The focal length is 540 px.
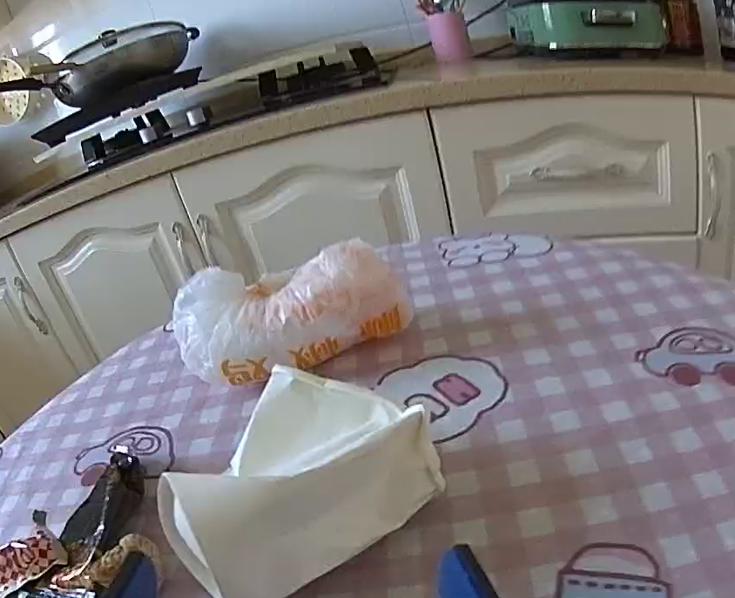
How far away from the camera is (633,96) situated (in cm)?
67.0

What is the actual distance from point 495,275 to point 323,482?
0.705 feet

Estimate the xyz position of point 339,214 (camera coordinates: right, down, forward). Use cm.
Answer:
(-4.1, -13.0, 82.2)

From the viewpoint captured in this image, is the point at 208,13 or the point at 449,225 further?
the point at 208,13

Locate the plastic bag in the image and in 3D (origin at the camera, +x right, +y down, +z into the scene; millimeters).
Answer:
(290, 326), at (-38, 13, 262)

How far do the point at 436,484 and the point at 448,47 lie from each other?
3.478ft

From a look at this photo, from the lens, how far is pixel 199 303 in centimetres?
27.8

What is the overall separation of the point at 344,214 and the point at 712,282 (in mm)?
602

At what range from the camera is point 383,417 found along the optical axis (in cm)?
17.9

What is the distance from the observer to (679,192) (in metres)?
0.721

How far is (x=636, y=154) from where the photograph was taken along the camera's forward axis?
2.328 ft

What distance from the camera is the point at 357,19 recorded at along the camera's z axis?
3.834ft

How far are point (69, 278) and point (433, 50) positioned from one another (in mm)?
915

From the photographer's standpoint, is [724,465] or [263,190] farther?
[263,190]

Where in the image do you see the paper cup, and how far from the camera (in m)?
(299, 500), 0.149 m

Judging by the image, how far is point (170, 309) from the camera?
0.943 m

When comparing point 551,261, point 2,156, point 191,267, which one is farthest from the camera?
point 2,156

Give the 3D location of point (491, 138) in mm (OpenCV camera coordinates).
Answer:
(179, -235, 735)

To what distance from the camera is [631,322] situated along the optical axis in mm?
263
